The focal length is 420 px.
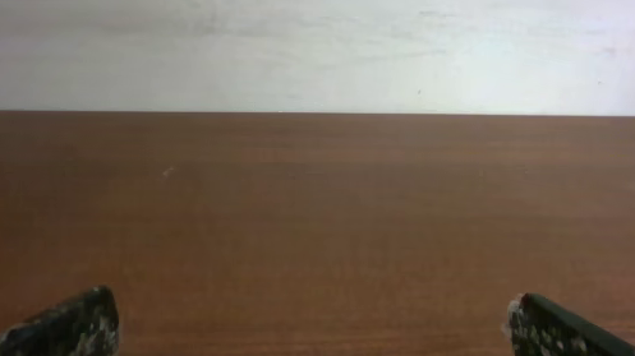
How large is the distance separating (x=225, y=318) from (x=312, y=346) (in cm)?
6.8

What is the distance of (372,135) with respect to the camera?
1.835ft

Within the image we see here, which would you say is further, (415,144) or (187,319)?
(415,144)

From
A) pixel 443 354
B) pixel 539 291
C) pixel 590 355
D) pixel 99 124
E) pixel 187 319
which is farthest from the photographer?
pixel 99 124

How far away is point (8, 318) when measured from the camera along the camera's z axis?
305 mm

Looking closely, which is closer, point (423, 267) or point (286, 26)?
point (423, 267)

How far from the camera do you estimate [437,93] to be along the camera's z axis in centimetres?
61.0

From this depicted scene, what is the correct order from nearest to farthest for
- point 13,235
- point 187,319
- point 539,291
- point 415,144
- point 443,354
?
point 443,354 → point 187,319 → point 539,291 → point 13,235 → point 415,144

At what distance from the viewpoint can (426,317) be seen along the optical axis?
1.002 ft

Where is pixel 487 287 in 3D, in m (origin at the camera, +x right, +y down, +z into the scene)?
(0.135, 0.087, 0.328)

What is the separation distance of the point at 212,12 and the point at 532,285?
0.496 metres

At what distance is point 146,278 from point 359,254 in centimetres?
17.6

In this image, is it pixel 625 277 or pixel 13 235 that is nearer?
pixel 625 277

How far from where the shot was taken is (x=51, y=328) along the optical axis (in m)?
0.073

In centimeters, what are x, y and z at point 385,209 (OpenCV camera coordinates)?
(6.8, 3.2, 41.6)

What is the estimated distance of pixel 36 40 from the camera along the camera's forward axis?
57.9 centimetres

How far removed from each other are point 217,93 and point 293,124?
0.126 meters

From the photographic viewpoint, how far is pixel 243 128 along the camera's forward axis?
1.913 ft

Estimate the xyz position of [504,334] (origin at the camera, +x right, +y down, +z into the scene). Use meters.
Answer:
(0.131, 0.110, 0.291)

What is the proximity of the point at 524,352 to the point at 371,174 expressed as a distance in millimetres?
387

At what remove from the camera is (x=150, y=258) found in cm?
35.7

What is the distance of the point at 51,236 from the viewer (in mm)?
382

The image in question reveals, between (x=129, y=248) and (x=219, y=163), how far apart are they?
0.156 m
